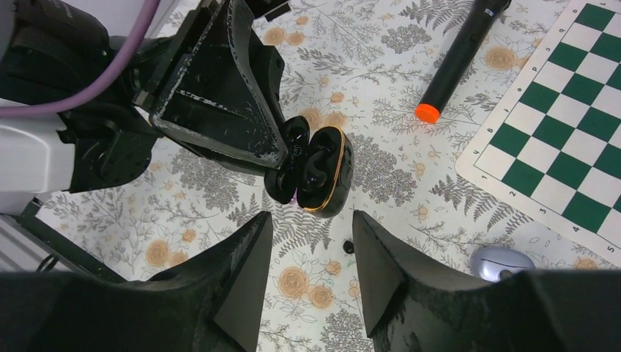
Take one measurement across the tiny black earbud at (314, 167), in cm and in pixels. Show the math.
True size ~ 2.3 cm
Edge pixels: (313, 191), (316, 152)
Size in the image = sqrt((316 - 313)**2 + (191 - 152)**2) = 39 px
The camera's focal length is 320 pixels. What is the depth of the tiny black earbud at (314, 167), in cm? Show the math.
Depth = focal length * true size / size in the image = 320 * 2.3 / 39 = 18.9 cm
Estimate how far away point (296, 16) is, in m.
0.556
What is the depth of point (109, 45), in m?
0.229
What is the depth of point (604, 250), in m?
0.351
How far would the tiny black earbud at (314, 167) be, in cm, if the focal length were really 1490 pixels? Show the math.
Depth = focal length * true size / size in the image = 1490 * 2.3 / 39 = 87.9 cm
